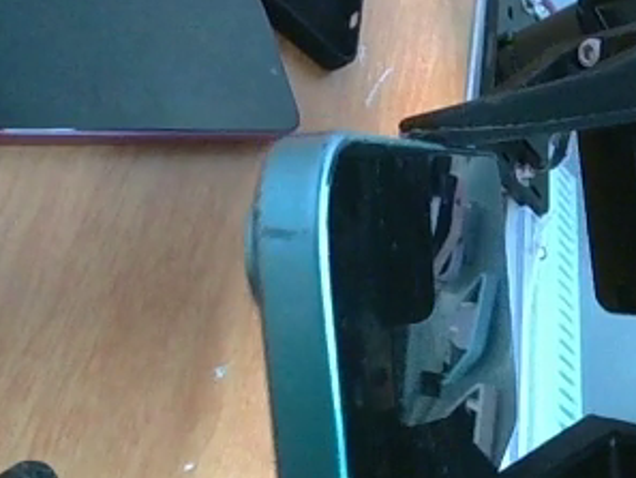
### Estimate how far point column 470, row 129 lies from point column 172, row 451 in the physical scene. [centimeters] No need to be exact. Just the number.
16

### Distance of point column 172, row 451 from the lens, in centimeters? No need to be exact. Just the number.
26

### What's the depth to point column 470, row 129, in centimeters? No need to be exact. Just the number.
15

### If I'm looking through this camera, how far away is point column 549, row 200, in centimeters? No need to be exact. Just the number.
54

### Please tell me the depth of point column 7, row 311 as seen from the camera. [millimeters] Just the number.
238

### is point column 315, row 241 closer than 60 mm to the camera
No.

